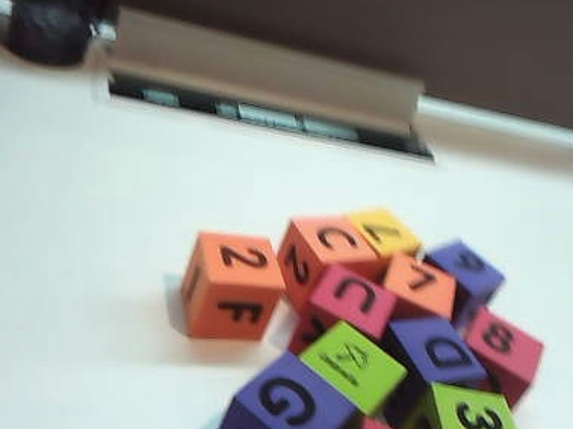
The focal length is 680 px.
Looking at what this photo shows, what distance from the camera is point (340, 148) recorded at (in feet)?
2.417

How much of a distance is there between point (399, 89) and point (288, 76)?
14.3 cm

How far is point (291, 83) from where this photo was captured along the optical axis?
2.599ft

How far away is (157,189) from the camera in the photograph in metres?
0.565

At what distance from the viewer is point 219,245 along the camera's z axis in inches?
17.69

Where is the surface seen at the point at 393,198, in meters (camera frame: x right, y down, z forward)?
(0.108, -0.016, 0.683)

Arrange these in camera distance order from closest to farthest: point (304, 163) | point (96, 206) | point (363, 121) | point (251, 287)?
point (251, 287), point (96, 206), point (304, 163), point (363, 121)

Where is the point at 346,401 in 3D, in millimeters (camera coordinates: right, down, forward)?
(33, 101, 374)

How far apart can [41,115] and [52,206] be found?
5.02 inches

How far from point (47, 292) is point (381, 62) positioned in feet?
1.777

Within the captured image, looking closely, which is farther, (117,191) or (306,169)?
(306,169)

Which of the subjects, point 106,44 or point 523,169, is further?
point 523,169

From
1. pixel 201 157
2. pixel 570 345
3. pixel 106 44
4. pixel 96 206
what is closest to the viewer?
pixel 96 206

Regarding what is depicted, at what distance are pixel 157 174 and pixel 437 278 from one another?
0.816ft

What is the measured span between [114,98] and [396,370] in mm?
402

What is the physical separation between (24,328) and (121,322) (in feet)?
0.184

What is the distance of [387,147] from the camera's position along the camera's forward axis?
30.58 inches

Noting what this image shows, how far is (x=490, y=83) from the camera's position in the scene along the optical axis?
893mm

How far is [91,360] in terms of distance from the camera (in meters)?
0.408

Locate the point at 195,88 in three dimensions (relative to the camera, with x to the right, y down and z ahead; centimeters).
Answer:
(-9.8, -13.6, 74.2)

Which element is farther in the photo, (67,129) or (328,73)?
(328,73)

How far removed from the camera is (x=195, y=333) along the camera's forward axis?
1.455 feet

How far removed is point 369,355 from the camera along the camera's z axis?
41.0cm
